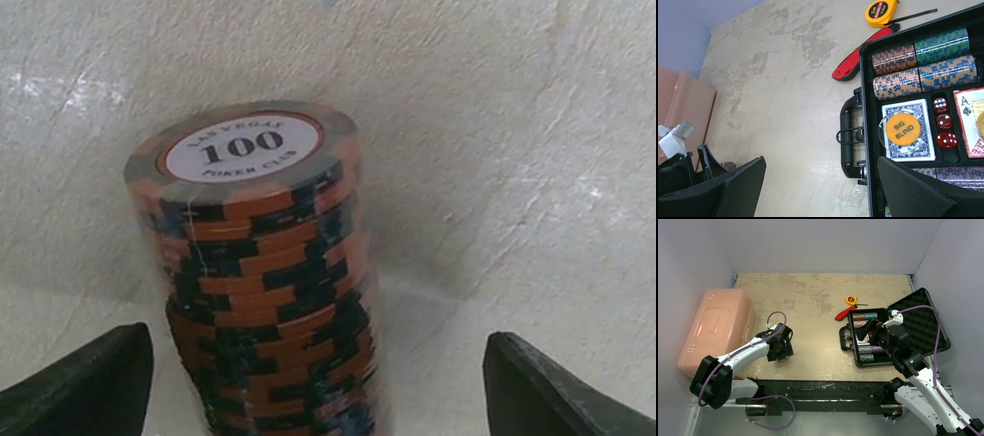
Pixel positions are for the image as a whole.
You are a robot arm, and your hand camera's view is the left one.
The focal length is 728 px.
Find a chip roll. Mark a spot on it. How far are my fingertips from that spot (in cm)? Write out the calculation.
Where the fingertips would meet: at (316, 343), depth ≈ 14.8 cm
Chip roll: at (269, 295), depth ≈ 11.5 cm
Ahead = object depth - fingertip depth = 11.5 - 14.8 = -3.3 cm
Right of the fingertips ≈ -0.6 cm
Down from the fingertips ≈ -1.3 cm
Distance = √(ahead² + right² + down²) = √((-3.3)² + (-0.6)² + (-1.3)²) = 3.6 cm
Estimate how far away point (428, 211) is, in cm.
15.3
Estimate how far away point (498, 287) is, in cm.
16.3
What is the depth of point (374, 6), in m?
0.132
